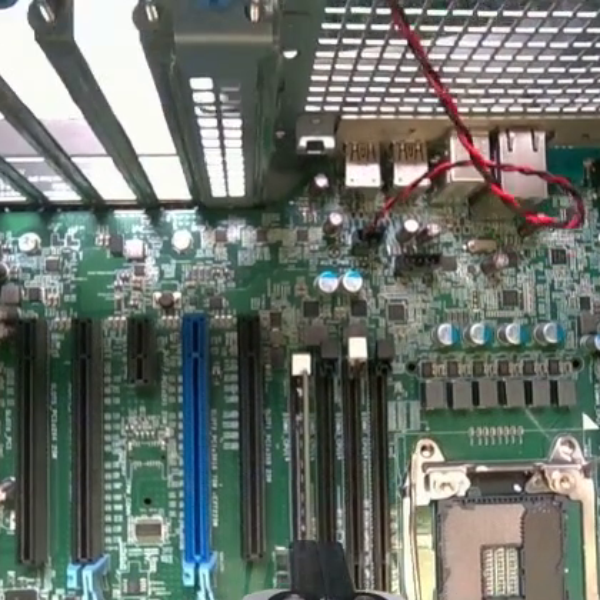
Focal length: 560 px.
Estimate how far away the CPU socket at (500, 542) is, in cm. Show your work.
Actual size ≈ 6.6 cm
Edge pixels: (432, 545), (597, 540)
Size in the image = √((597 - 432)² + (545 - 540)²) = 165 px
Depth = focal length × actual size / size in the image = 560 × 6.6 / 165 = 22.4 cm
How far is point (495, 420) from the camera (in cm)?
22.0
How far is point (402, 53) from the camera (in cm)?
15.2
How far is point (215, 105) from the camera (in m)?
0.138
